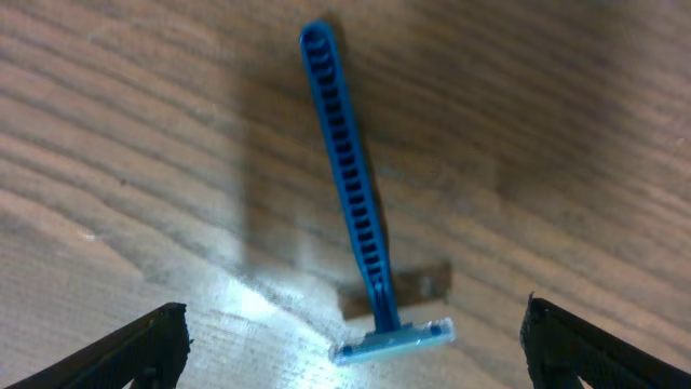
Relative to the camera, the point at x=582, y=147 sits at a depth of 0.12 meters.
The camera is separated from the point at x=398, y=299 by 0.13 meters.
The segment joining the point at x=263, y=229 and the point at x=398, y=299 has a length of 0.06 meters.
A straight line from the point at x=619, y=320 to the point at x=448, y=145 would be 0.10 meters long.
From where the picture was taken, the point at x=348, y=332 is about 0.14 meters away.
